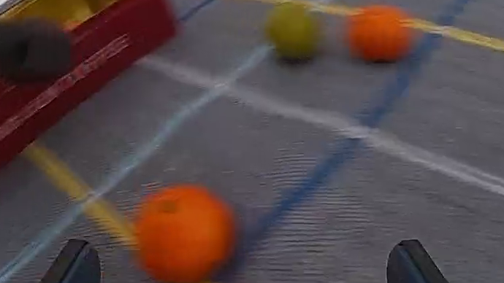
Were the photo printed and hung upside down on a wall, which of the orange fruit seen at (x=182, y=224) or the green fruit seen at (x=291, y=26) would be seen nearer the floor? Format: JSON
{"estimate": "the green fruit"}
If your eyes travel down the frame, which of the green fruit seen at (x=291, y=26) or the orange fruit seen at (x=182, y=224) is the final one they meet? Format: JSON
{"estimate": "the orange fruit"}
